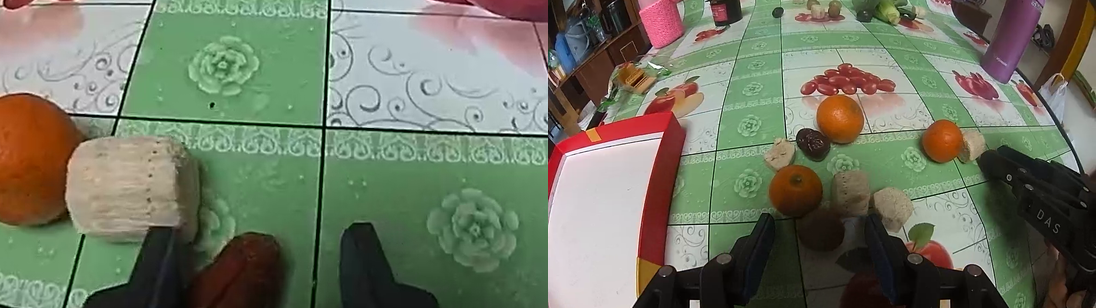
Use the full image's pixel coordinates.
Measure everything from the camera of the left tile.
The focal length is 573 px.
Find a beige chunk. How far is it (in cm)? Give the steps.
Location: (133, 190)
Opposite edges: (133, 135), (133, 241)
Span in the image = 241 - 135 = 106 px
Actual span: about 2.3 cm
Depth = focal length * actual span / span in the image = 573 * 2.3 / 106 = 12.4 cm
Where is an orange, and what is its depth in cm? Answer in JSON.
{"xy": [17, 158], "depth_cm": 11.9}
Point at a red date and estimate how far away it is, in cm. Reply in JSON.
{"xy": [234, 290], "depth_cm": 11.0}
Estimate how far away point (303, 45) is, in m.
0.168
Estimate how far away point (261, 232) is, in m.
0.131
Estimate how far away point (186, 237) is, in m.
0.124
